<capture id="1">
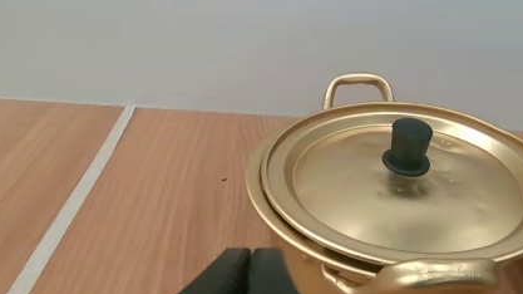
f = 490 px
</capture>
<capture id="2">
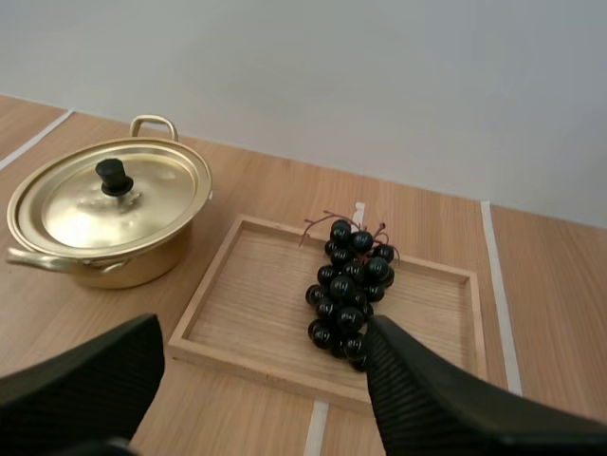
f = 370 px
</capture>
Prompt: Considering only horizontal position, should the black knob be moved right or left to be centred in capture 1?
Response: left

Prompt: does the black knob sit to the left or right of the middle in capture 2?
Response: left

